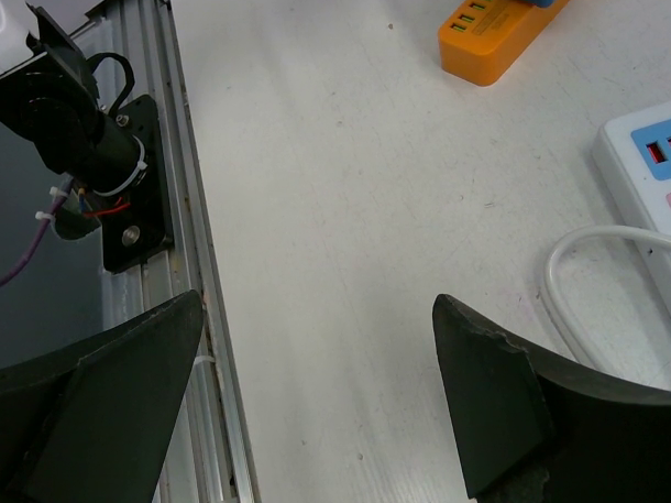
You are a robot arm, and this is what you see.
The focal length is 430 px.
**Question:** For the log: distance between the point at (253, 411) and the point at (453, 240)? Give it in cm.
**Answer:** 17.4cm

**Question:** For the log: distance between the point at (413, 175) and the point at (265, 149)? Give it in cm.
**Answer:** 13.7cm

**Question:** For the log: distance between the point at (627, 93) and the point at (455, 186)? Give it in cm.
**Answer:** 12.4cm

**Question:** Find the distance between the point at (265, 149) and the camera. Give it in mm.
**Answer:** 376mm

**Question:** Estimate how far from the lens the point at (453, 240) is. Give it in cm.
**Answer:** 28.2cm

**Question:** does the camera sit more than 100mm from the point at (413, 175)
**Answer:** yes

